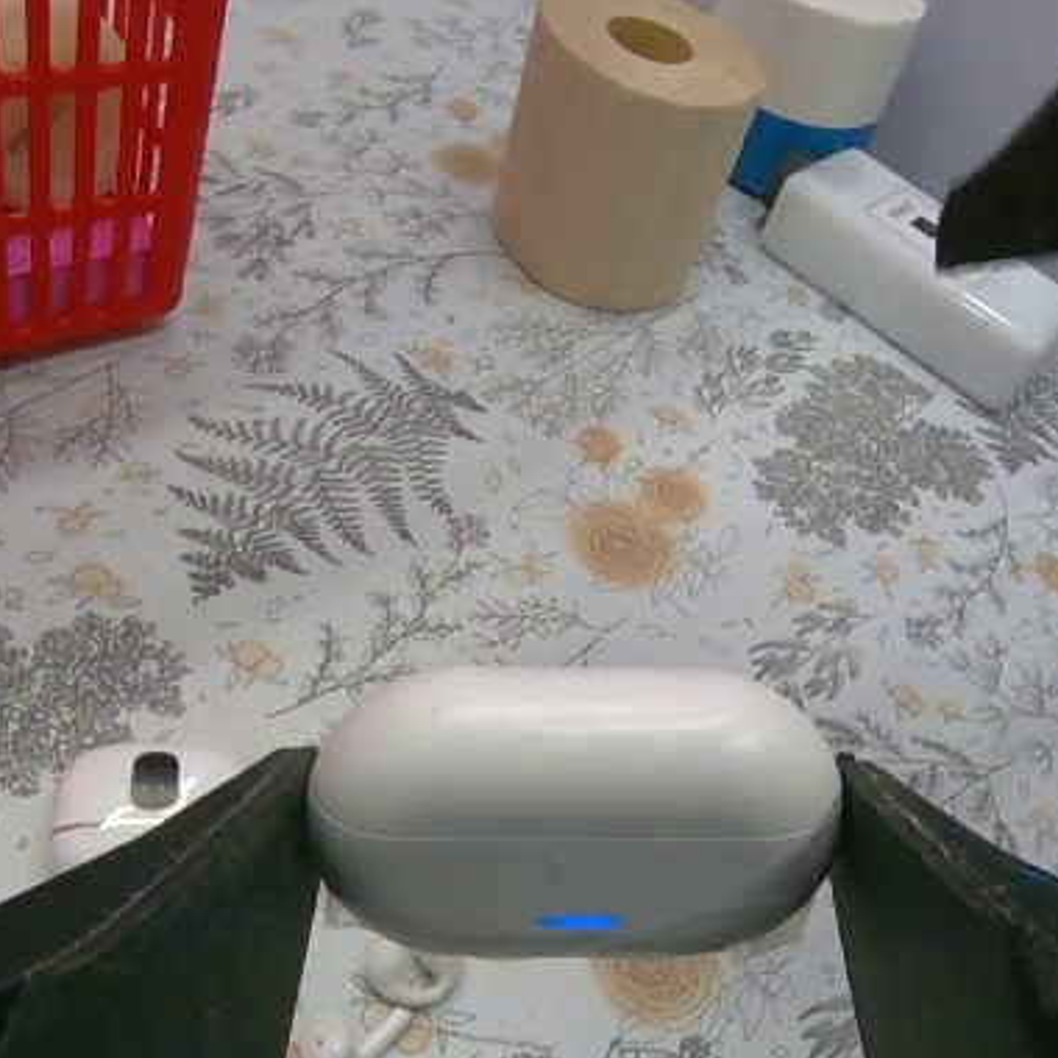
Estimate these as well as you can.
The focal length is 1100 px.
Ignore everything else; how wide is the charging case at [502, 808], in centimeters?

3.5 cm

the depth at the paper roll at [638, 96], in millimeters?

446 mm

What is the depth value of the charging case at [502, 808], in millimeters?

124 mm

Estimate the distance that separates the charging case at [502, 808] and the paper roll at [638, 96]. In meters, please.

0.406 m

